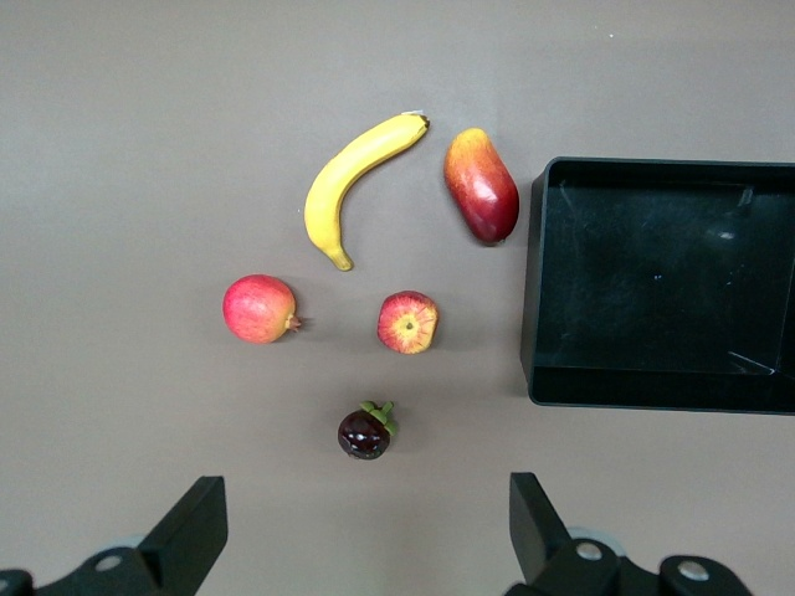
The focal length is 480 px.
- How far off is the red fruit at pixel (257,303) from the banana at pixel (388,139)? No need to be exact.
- 221 millimetres
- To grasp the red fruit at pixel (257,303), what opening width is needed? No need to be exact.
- 76 millimetres
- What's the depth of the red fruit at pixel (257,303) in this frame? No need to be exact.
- 509 millimetres
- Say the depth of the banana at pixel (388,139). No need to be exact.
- 507 millimetres
